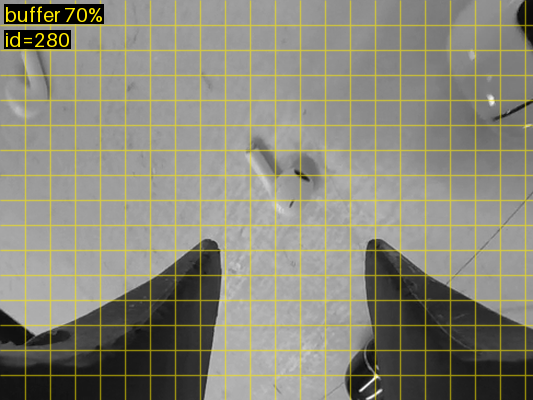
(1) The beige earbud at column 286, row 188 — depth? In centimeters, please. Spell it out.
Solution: Eighteen centimetres
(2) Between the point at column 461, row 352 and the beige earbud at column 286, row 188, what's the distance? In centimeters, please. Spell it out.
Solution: Twelve centimetres
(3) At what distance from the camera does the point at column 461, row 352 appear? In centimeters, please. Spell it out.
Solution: Six centimetres
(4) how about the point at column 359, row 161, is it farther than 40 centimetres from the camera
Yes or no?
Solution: No
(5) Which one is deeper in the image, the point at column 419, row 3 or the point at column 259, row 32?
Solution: The point at column 259, row 32
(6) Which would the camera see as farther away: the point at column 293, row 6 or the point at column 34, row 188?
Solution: The point at column 34, row 188
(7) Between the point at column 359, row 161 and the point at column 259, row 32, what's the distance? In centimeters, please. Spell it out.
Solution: Six centimetres
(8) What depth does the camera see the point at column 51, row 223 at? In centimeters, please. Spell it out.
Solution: Twenty-six centimetres
